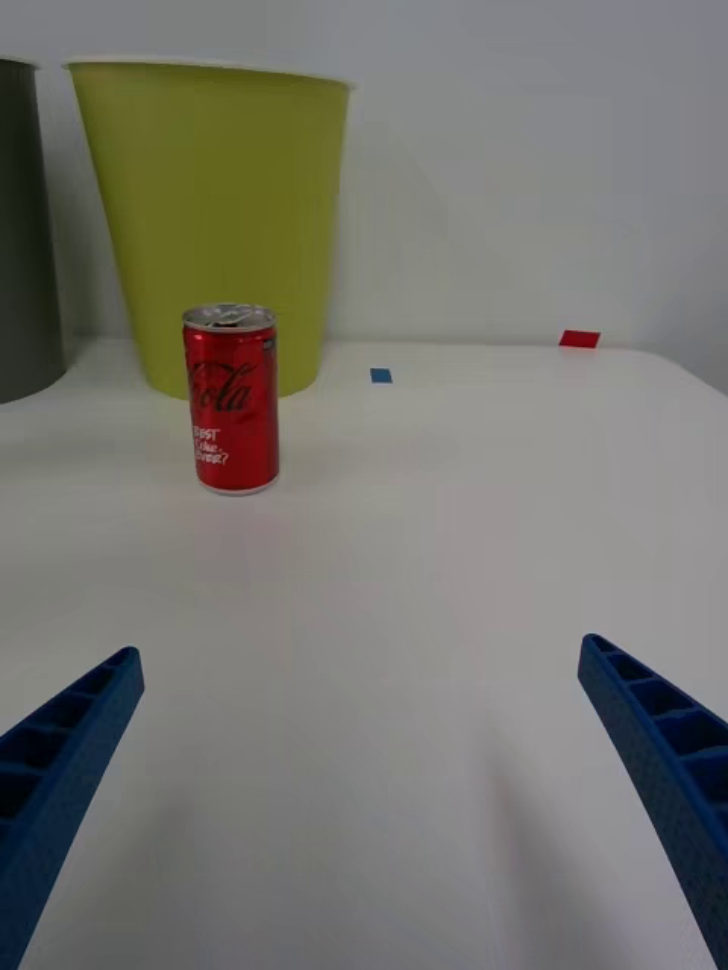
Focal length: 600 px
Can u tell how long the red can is 0.110 m
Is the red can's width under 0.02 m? No
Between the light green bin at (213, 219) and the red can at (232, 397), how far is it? 0.159 m
